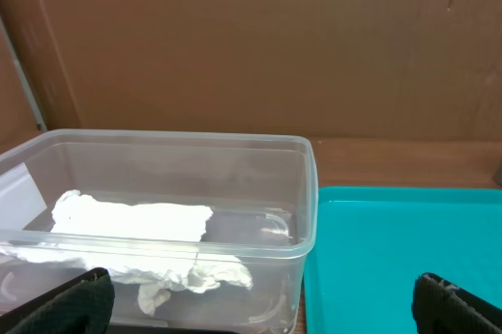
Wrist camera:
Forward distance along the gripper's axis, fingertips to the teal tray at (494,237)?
Something like 21.3 cm.
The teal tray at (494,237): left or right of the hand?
That's right.
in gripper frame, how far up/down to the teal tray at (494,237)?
Move 14.6 cm down.
